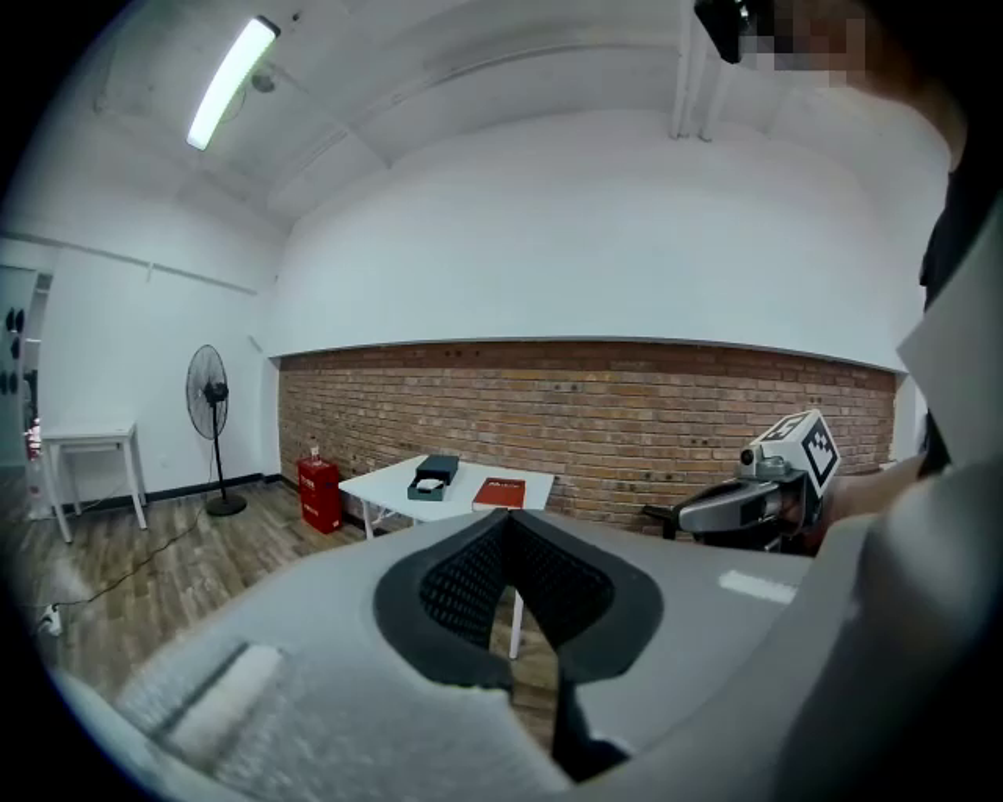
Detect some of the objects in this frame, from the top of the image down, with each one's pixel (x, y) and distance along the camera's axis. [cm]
- dark box: [444, 469], 98.3 cm
- small white table: [386, 489], 85.5 cm
- red book: [496, 492], 84.8 cm

